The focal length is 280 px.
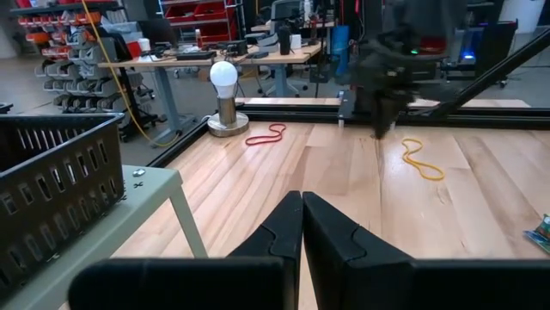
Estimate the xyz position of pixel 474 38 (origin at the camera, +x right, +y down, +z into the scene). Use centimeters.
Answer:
(226.7, -136.7, 315.8)

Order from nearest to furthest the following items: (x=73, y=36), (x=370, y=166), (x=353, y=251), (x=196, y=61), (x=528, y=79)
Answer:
(x=353, y=251)
(x=370, y=166)
(x=196, y=61)
(x=73, y=36)
(x=528, y=79)

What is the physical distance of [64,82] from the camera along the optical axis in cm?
274.3

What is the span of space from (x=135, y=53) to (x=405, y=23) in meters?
2.58

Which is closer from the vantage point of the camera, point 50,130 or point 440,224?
point 50,130

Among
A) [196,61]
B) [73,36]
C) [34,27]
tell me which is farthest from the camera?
[34,27]

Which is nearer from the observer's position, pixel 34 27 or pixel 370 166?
pixel 370 166

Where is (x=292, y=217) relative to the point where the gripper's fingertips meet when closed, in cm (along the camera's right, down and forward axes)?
(-0.6, -0.2, -2.9)

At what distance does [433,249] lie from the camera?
0.31 metres

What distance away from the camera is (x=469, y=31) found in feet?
10.32

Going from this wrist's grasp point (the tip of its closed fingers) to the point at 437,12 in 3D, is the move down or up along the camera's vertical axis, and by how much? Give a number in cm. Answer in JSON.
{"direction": "up", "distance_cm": 18.1}

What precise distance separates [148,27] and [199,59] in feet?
3.15

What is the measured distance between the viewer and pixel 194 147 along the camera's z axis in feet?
1.97

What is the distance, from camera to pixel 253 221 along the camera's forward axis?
1.241ft

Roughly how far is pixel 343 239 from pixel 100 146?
0.474 ft

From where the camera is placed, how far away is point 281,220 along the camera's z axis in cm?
7.9

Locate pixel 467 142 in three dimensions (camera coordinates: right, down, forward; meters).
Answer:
(0.353, -0.028, 0.513)

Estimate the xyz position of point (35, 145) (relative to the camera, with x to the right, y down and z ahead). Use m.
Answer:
(-0.166, -0.008, 0.189)

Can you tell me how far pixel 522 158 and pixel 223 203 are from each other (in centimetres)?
48.9

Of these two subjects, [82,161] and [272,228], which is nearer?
[272,228]

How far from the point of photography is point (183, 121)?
302.4 cm

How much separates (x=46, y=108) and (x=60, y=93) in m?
0.86

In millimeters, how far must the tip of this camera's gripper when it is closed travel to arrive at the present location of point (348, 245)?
46

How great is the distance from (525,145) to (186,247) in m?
0.58

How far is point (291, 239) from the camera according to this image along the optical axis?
0.221ft

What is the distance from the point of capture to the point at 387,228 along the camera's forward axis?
344mm

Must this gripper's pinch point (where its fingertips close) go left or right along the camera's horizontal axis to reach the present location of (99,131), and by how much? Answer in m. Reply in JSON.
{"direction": "left", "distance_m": 0.107}
